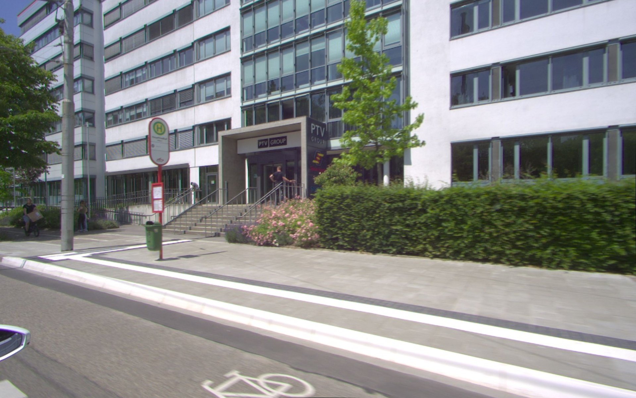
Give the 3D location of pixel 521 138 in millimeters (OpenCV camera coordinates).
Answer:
(8570, -2709, 13721)

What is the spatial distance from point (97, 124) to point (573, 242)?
3802 centimetres

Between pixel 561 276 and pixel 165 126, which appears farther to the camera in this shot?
pixel 165 126

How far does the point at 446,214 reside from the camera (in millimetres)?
7736

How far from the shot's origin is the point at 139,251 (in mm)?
9792

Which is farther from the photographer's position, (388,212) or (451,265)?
(388,212)

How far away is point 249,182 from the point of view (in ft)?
65.4

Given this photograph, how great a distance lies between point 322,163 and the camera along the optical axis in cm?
1738

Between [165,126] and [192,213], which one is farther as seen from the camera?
[192,213]

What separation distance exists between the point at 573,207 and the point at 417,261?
3.28 m

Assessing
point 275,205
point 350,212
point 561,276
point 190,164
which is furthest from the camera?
point 190,164

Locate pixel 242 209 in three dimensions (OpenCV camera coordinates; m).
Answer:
(-3.67, 0.22, 15.70)

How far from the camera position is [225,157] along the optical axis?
19786mm

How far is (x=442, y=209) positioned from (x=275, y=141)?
12834mm

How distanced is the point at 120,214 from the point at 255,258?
1915cm

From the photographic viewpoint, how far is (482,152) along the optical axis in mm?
17516

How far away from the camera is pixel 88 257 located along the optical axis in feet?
28.9

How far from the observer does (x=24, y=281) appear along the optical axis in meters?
6.85

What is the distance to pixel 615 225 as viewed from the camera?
6.25 metres

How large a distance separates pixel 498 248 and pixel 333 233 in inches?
168

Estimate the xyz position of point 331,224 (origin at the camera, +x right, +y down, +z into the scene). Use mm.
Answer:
(372, 534, 9583)

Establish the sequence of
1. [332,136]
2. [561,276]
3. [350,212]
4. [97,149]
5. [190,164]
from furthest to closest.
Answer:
[97,149] → [190,164] → [332,136] → [350,212] → [561,276]

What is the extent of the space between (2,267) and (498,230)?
1238 cm
